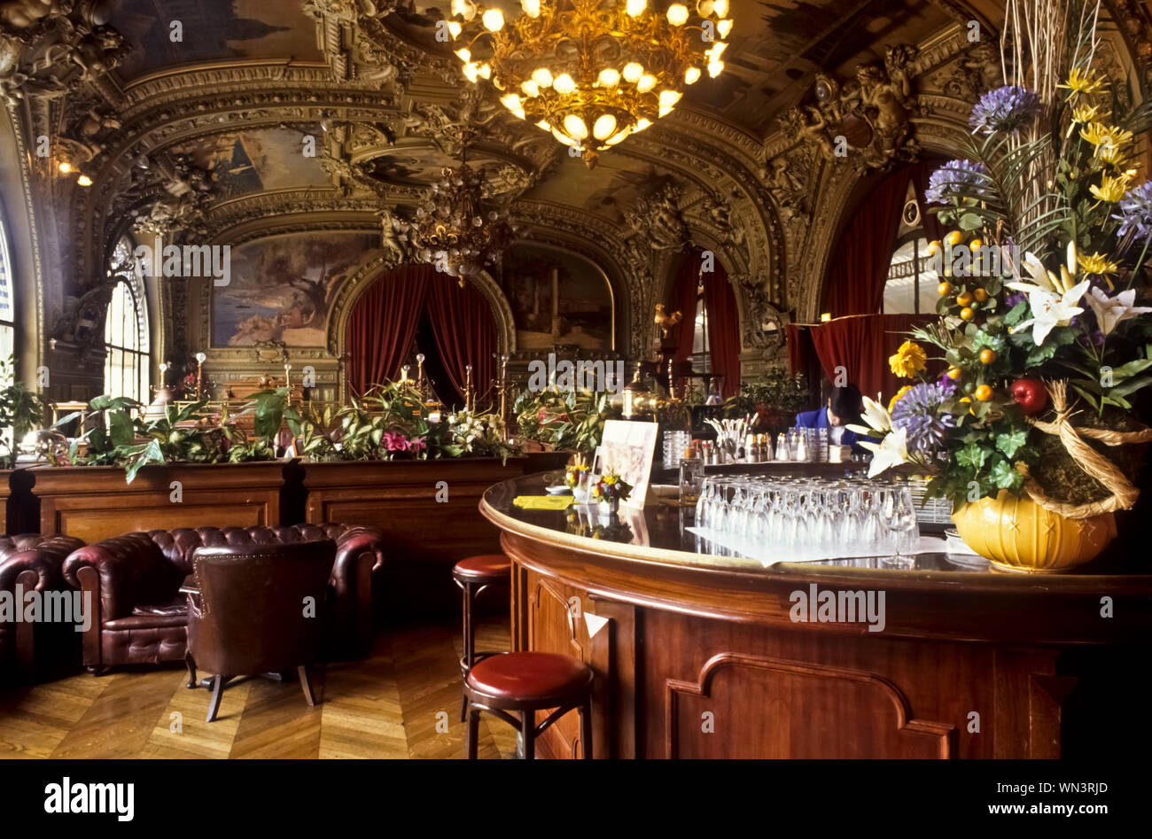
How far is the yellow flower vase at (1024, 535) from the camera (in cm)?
148.1
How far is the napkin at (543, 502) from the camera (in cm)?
279.1
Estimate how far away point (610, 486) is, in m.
2.48
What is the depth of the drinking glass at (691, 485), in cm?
251.4
